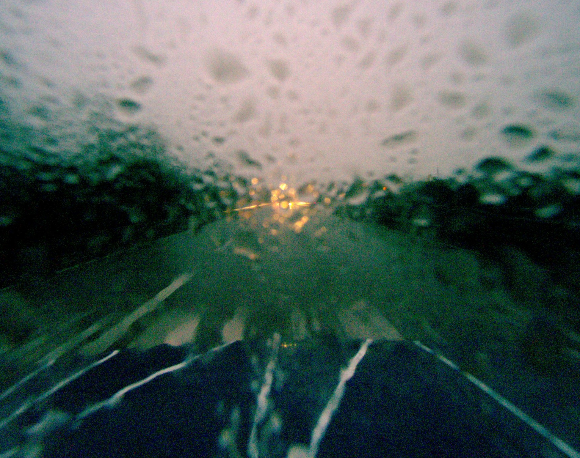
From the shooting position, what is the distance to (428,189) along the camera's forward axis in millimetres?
44346

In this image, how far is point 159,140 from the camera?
21.4m

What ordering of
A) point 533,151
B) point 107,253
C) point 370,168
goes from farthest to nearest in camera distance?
point 107,253 → point 370,168 → point 533,151

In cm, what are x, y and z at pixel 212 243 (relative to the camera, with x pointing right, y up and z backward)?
(-331, -61, -1147)

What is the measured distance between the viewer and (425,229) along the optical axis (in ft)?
41.3

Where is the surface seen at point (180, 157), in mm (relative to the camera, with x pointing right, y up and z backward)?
(-9074, 5969, -21596)

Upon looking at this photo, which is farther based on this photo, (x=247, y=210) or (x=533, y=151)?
(x=247, y=210)

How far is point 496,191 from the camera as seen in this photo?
26.9m

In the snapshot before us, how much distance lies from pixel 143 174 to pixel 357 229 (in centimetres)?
1645

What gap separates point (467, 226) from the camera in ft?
30.2

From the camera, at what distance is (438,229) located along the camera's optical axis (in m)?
12.9

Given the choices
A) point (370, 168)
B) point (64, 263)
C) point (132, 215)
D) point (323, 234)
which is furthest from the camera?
point (132, 215)

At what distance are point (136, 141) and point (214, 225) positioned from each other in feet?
28.0

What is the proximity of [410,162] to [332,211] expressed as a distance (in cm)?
2879

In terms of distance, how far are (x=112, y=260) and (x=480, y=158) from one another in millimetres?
9713

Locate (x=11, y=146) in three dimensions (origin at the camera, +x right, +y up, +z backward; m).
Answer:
(-26.07, 7.69, -23.63)

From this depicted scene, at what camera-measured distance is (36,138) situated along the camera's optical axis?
82.0 feet

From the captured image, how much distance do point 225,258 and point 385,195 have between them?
57.9 m

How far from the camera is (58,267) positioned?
7944 mm

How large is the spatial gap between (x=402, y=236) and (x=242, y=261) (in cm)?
754

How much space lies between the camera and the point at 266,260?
26.0 ft

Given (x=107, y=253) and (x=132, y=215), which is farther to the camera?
(x=132, y=215)

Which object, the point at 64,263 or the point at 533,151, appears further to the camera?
the point at 64,263
